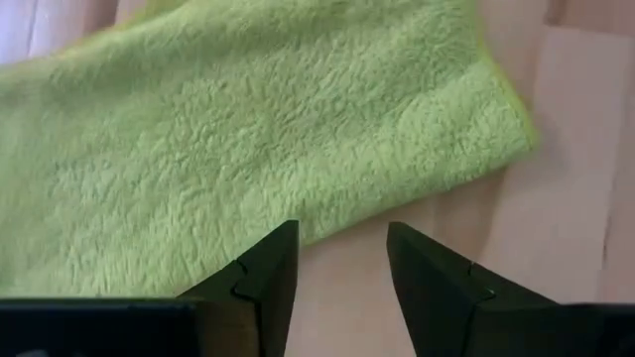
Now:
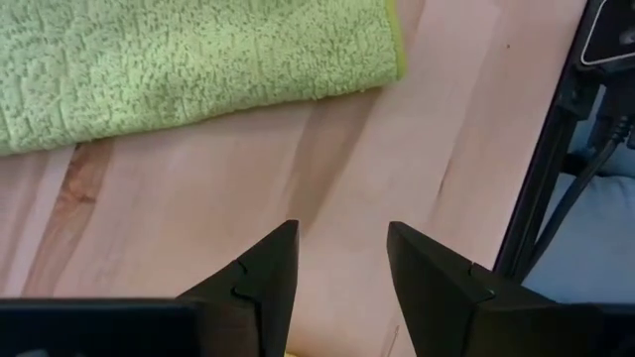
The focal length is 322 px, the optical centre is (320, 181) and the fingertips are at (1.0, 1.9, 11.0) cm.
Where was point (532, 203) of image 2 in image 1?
out of view
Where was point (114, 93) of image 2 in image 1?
[262, 224]
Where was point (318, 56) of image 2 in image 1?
[442, 151]
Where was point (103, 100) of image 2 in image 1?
[254, 232]
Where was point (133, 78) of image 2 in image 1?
[275, 208]
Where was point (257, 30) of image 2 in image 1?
[374, 138]
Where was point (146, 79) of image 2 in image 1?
[287, 208]
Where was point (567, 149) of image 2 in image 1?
out of view
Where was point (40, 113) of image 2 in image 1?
[209, 255]
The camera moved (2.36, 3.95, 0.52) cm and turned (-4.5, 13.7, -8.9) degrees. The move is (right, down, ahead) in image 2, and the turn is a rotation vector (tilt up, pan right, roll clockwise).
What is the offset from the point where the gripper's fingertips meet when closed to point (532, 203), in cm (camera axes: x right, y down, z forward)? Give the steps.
Same point in image 1: out of view, so can't triangulate
Depth by eye ≈ 18.9 cm
Right of the camera ≈ 12.6 cm
Down from the camera ≈ 1.3 cm
Offset = (right, down, depth) − fingertips = (12.6, 1.3, 18.9) − (1.0, 1.9, 11.0) = (11.6, -0.6, 7.9) cm
Between the fingers? no
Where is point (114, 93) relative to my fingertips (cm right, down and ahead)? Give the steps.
Same point in image 1: (262, 224)
Lens distortion: small
With the camera's turn undone = (262, 224) rotated by (4.5, -13.7, 8.9) degrees = (174, 184)
Disparity in y = 184 − 93 = 91 px
Pixels from centre = 184 − 181 = 3 px
Depth = (focal length × move down − pixels from centre × move ahead) ÷ disparity = (322 × 3.95 − 3 × 0.52) ÷ 91 = (1271.9 − 1.56) ÷ 91 = 1270.34 ÷ 91 = 14.0 cm
Right of the camera = (x − centre x) × depth ÷ focal length = (114 − 320) × 14.0 ÷ 322 = -9.0 cm
Down from the camera = (y − centre y) × depth ÷ focal length = (93 − 181) × 14.0 ÷ 322 = -3.8 cm
Offset = (right, down, depth) − fingertips = (-9.0, -3.8, 14.0) − (1.0, 1.9, 11.0) = (-10.0, -5.7, 3.0) cm
Between the fingers? no
